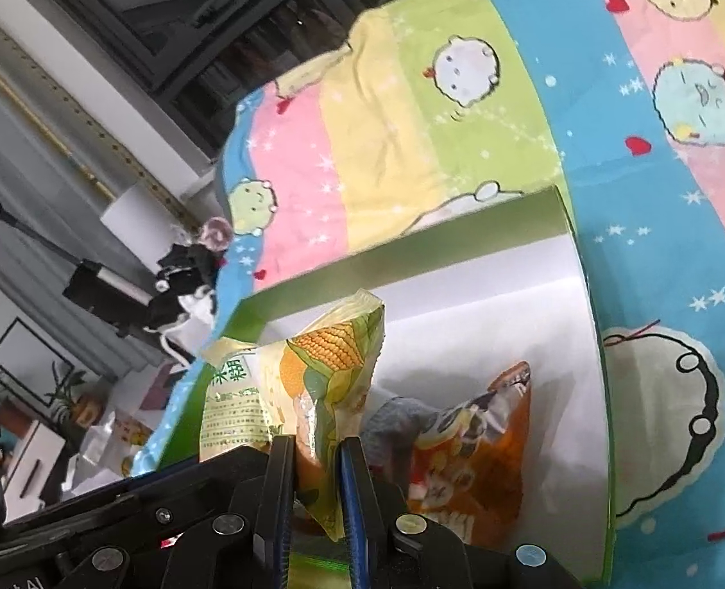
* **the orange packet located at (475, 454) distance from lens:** 15 centimeters
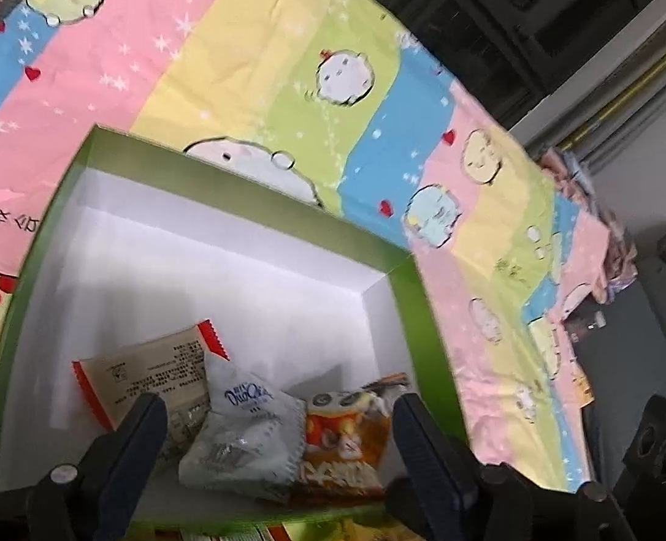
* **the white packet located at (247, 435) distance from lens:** 15 centimeters
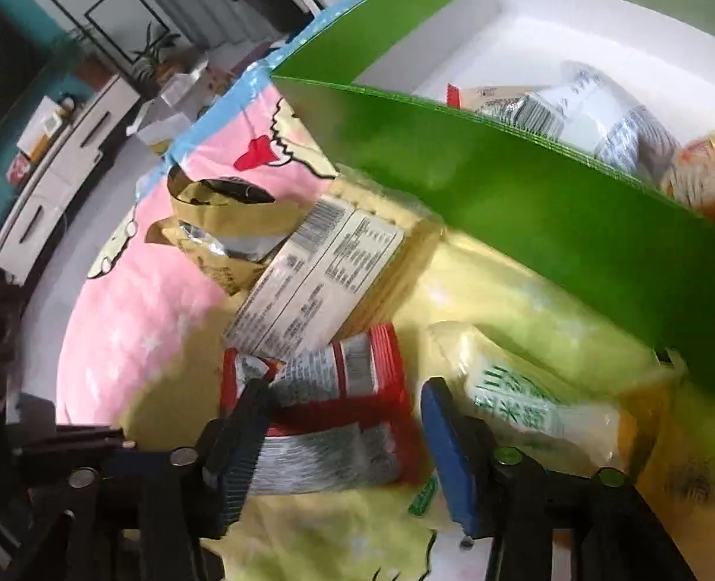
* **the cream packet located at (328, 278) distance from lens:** 15 centimeters
